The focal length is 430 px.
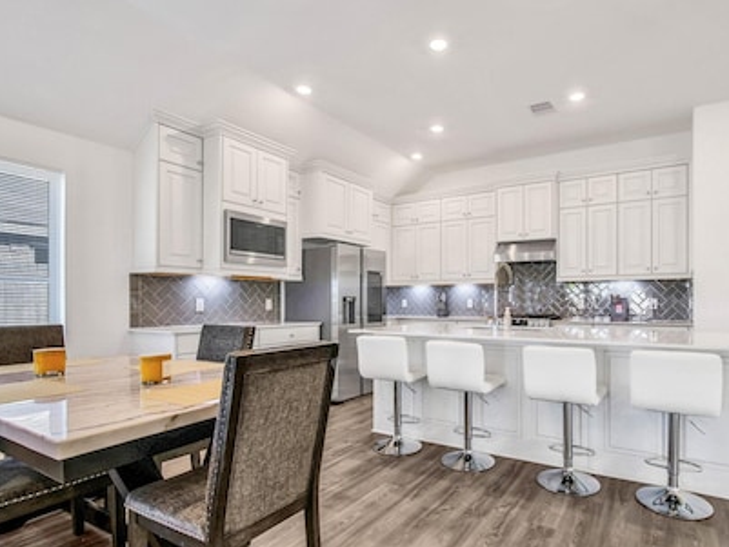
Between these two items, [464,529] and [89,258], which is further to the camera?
[89,258]

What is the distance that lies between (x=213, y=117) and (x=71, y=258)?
1638mm

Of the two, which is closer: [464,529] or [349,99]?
[464,529]

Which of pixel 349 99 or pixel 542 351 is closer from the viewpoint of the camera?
pixel 542 351

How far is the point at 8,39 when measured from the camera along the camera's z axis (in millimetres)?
3126

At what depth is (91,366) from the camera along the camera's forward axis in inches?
100

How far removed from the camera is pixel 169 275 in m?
4.31

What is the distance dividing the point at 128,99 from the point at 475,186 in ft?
12.6

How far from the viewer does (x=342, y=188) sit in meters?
5.42

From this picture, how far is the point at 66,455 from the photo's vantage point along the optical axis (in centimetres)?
125

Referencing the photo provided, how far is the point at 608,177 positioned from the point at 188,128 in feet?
14.3

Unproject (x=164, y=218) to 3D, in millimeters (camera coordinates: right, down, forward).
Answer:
(-1636, -444, 4013)

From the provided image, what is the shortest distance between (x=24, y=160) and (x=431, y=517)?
381cm

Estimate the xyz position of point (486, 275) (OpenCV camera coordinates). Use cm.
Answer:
(166, 4, 548)

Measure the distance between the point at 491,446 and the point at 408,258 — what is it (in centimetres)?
355

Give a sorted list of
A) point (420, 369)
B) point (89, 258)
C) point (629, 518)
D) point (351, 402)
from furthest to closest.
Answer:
point (351, 402)
point (89, 258)
point (420, 369)
point (629, 518)

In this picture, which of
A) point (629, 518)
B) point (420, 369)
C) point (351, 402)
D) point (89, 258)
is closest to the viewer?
point (629, 518)

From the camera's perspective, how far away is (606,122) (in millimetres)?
4227

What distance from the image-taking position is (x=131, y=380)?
2084 mm

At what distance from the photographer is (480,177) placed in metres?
5.89

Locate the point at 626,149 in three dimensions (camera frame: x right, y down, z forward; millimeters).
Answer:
(3121, -1454, 4727)

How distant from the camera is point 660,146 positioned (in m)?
4.48

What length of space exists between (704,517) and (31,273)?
4.78 m
